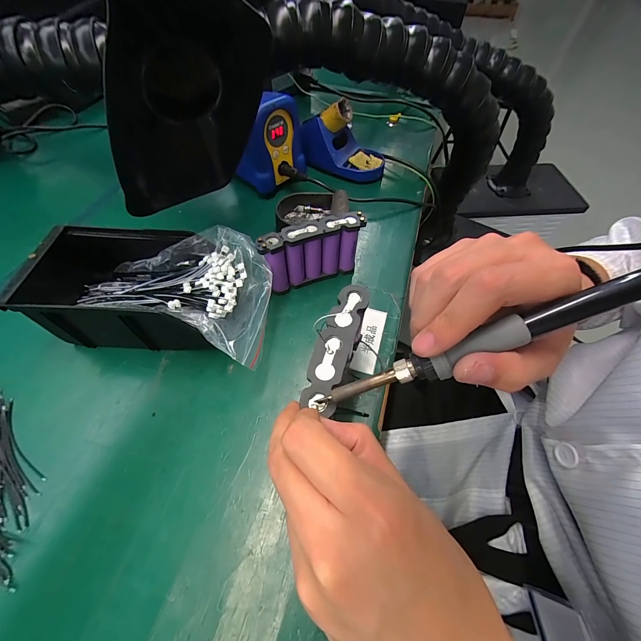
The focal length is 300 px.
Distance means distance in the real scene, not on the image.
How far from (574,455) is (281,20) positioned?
0.575 meters

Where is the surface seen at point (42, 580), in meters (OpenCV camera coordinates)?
(-0.198, 0.186, 0.213)

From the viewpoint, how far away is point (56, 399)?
0.284 metres

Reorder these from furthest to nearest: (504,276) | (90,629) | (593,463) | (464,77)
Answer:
(464,77), (593,463), (90,629), (504,276)

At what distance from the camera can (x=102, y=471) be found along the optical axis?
252mm

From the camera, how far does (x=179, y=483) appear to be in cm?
24.7

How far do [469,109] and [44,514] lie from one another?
28.47 inches

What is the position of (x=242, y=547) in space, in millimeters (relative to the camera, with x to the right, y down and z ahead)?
(-59, 170, 223)

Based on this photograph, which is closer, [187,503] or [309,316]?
[187,503]

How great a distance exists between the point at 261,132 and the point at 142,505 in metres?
0.436

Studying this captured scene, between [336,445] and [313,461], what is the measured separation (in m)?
0.011

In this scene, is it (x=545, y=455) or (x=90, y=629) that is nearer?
(x=90, y=629)

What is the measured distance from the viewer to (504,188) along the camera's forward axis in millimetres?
987

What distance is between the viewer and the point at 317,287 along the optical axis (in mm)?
366

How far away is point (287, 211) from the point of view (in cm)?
44.0

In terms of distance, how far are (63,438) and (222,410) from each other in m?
0.140

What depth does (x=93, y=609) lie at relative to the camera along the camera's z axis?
0.675 feet

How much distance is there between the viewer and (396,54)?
0.447 m

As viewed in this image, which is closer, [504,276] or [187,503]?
[504,276]

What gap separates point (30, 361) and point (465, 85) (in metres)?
0.695

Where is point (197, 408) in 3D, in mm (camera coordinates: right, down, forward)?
(-116, 83, 281)

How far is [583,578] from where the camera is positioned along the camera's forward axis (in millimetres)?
264

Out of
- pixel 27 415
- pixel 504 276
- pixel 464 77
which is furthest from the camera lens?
pixel 464 77
